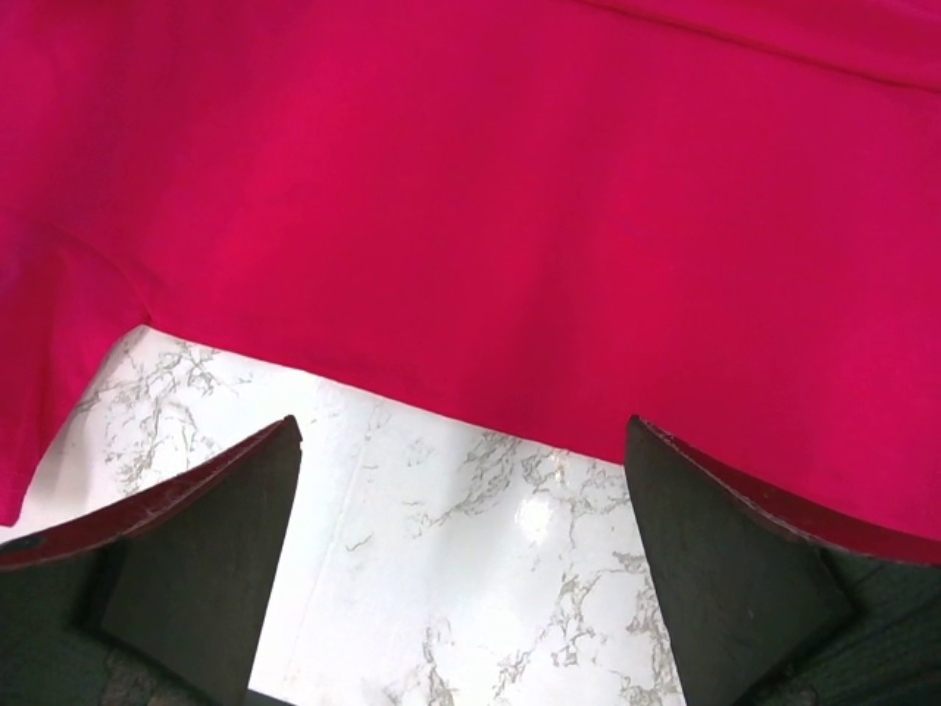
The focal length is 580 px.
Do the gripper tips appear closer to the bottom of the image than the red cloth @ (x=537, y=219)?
yes
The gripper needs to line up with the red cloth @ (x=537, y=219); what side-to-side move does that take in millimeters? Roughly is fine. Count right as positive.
37
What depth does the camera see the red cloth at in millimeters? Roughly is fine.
277
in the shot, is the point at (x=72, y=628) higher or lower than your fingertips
lower
